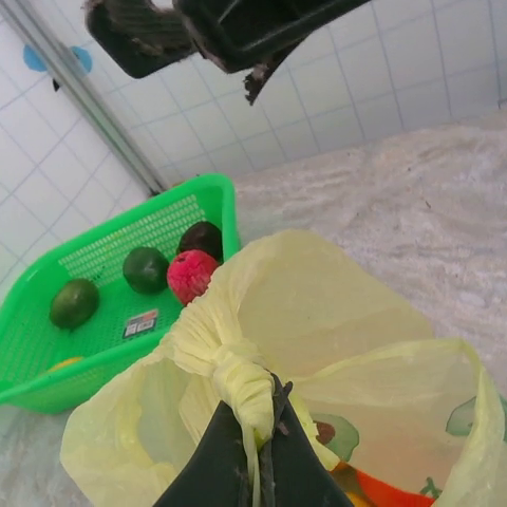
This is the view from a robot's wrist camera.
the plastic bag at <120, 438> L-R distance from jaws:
left by 0.049 metres
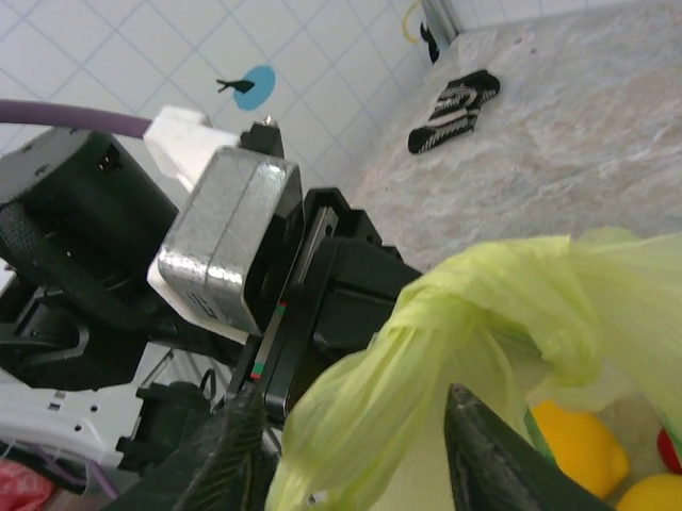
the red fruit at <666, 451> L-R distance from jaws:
right by 0.198 metres
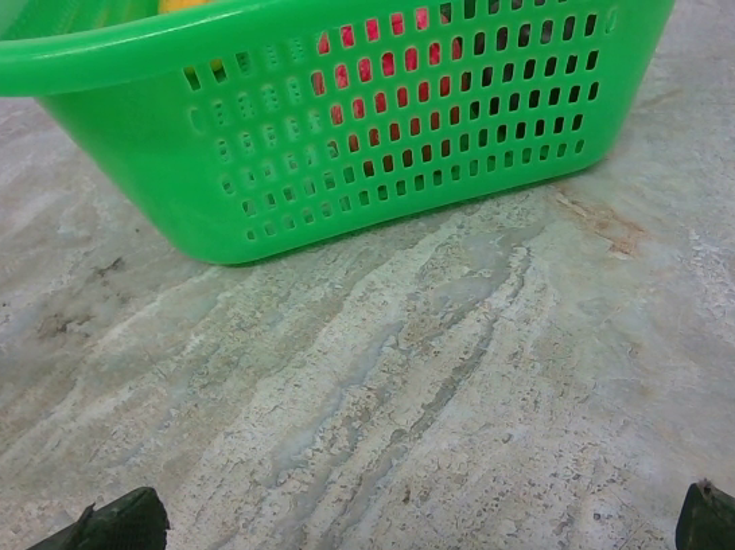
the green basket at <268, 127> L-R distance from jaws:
left by 0.046 metres
